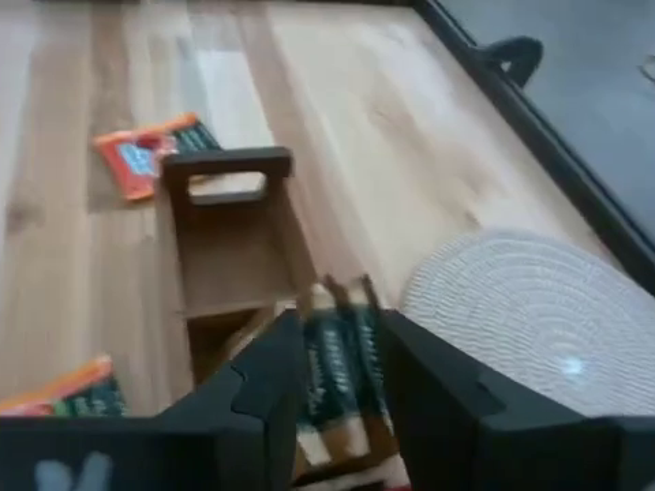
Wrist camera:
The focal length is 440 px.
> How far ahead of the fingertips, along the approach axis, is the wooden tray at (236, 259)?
around 14.3 cm
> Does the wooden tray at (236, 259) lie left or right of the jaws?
left
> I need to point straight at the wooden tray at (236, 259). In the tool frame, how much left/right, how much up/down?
left: 4.6 cm, then down: 4.1 cm
